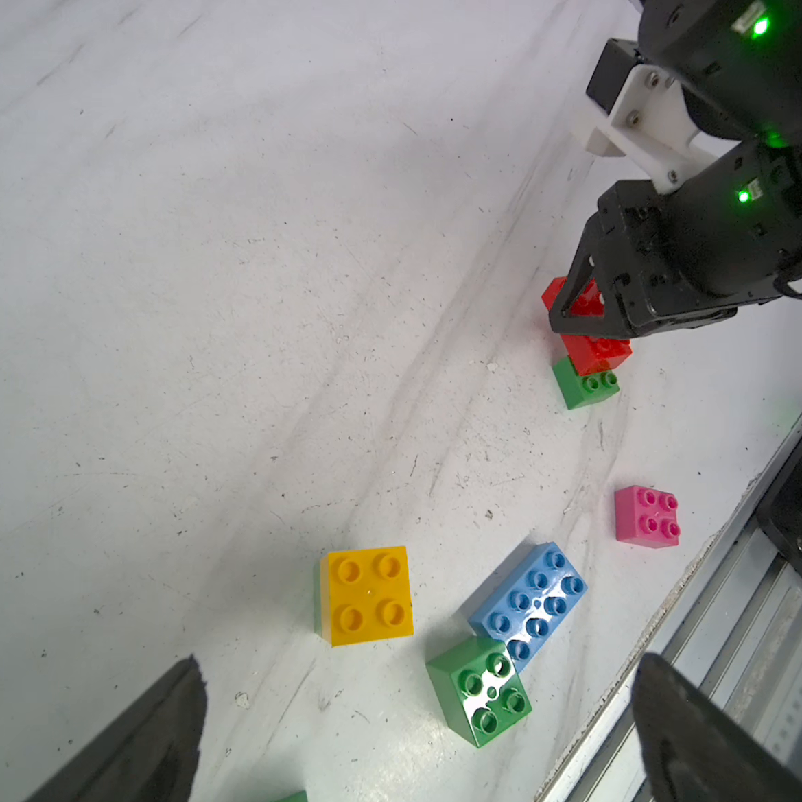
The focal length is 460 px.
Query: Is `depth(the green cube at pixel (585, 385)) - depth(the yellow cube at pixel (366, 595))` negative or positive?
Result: positive
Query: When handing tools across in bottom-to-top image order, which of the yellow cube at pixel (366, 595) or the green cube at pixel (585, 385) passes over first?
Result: the yellow cube
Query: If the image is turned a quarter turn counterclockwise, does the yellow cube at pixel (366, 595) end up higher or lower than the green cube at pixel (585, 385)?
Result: lower
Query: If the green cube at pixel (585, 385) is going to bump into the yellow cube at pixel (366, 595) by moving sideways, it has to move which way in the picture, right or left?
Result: left
